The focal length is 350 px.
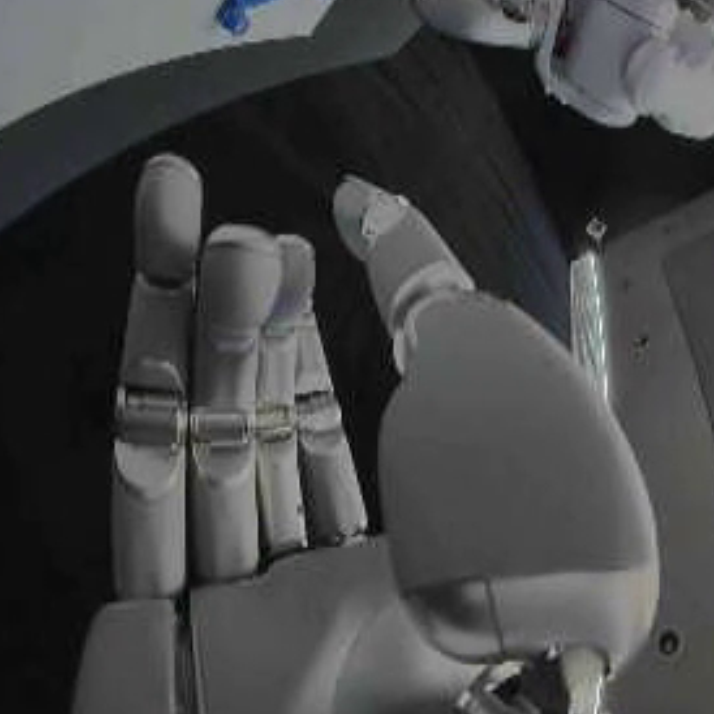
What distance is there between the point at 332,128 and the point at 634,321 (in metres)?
1.87

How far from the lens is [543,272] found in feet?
6.83

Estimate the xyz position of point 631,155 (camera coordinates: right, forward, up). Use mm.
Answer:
(2083, 1981, 1213)

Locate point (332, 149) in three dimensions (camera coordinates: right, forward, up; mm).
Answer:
(-72, 916, 466)

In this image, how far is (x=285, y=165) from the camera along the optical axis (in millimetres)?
787

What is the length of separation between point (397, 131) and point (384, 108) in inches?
3.40

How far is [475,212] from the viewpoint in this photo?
4.937 feet

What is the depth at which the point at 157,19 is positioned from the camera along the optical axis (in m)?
0.17

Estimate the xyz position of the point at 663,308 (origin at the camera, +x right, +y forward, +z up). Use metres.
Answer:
(1.736, 1.520, 0.202)

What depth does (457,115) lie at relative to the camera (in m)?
1.67

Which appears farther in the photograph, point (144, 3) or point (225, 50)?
point (225, 50)

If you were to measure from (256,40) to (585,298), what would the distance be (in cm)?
254.2

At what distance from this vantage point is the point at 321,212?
837mm

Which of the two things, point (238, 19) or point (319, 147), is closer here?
point (238, 19)

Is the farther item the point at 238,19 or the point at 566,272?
the point at 566,272

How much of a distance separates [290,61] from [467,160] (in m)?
1.47

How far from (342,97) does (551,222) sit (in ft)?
7.63

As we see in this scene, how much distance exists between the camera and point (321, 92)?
93.7cm

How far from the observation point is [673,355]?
1312 millimetres

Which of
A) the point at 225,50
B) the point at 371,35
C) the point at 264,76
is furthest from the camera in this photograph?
the point at 371,35

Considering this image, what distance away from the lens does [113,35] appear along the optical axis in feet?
0.49

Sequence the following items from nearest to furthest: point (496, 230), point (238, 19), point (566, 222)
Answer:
point (238, 19), point (496, 230), point (566, 222)

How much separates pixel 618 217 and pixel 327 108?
2.53m
